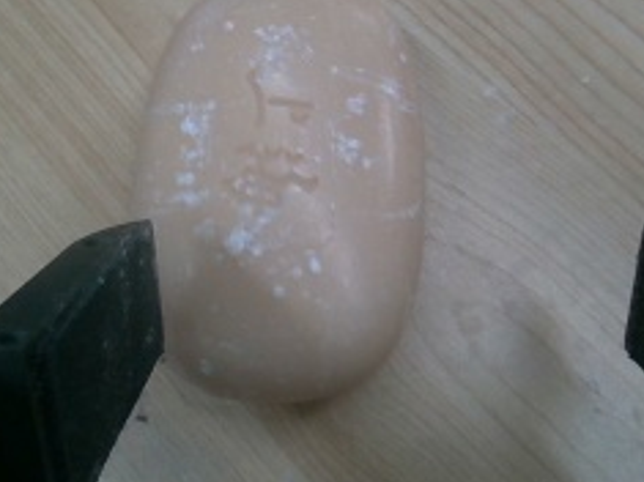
[request] How distant is the spot at (489, 280) from the soap seen at (280, 182)?
1) 5 centimetres
2) 8 centimetres
[reply] 1
[request] Depth reading at the soap seen at (280, 182)?
1) 23 centimetres
2) 11 centimetres
[reply] 2
[request] What's the range from the camera to the spot at (489, 280)?
1) 21 centimetres
2) 13 centimetres
3) 36 centimetres
4) 62 centimetres
[reply] 2
[request] Please report how much more distance separates the camera from the spot at (45, 113) than from the spot at (387, 179).
1) 4 centimetres
2) 14 centimetres
3) 7 centimetres
[reply] 1
[request] what depth is the spot at (311, 47) at
1) 12 centimetres
2) 22 centimetres
3) 40 centimetres
[reply] 1
